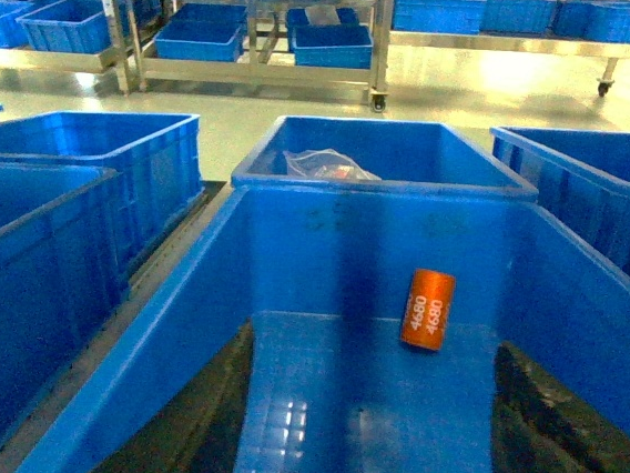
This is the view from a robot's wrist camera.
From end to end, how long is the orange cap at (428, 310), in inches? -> around 3.2 inches
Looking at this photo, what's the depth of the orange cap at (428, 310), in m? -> around 0.457 metres
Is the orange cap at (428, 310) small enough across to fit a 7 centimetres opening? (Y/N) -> Y
